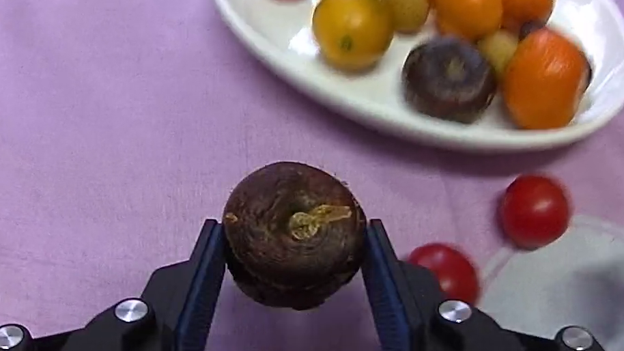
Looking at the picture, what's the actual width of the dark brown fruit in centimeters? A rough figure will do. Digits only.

4

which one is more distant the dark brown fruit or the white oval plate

white oval plate

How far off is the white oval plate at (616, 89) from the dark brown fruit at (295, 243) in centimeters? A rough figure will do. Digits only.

18

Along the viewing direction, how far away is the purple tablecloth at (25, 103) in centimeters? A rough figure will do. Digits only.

18

